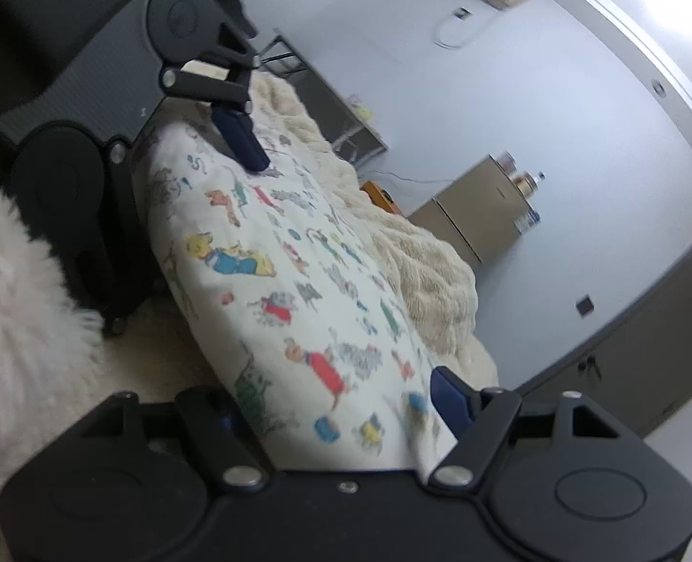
Is the camera closer to the spot at pixel (546, 340) than to the spot at pixel (270, 30)?
yes

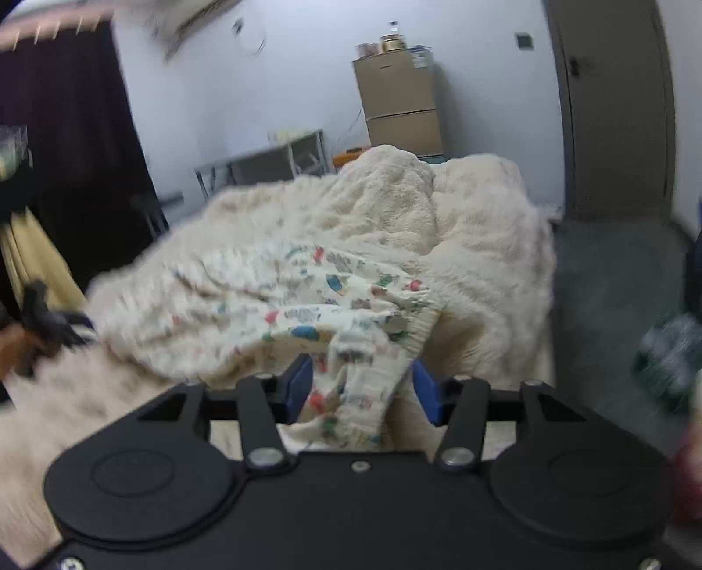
Is the camera closer to the spot at pixel (144, 149) than to the spot at pixel (588, 215)?
no

